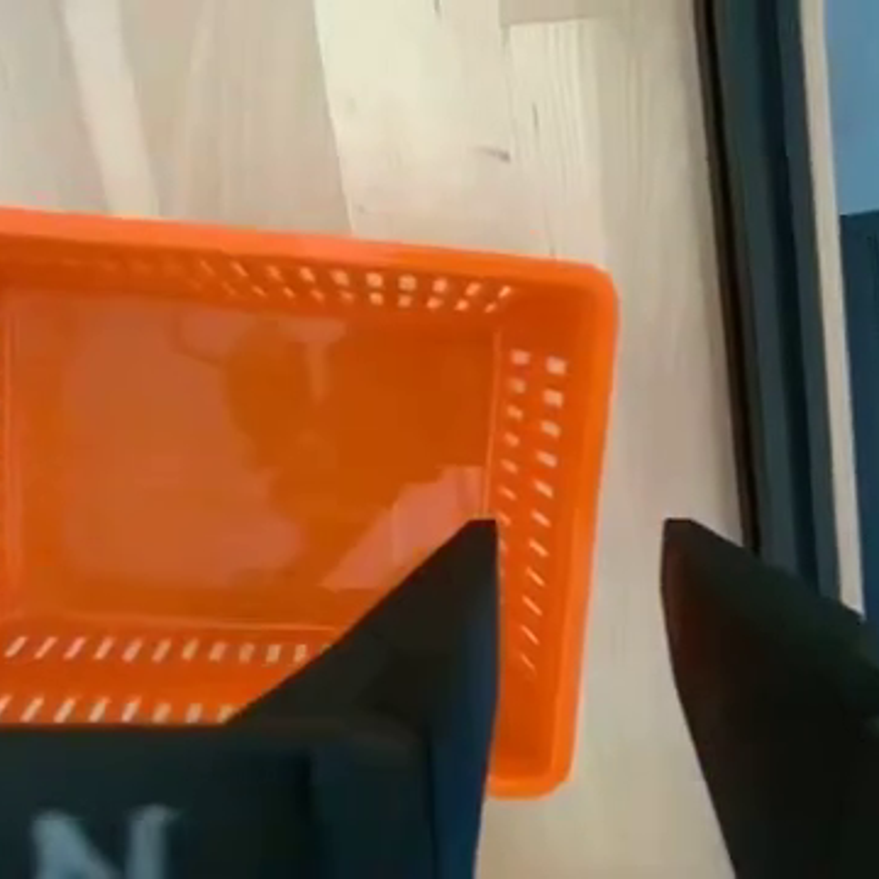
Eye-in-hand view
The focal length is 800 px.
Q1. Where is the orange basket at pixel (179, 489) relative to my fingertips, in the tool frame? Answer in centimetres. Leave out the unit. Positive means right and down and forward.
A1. -9.2, 2.8, 9.0

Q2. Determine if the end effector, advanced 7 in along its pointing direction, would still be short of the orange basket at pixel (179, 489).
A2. No

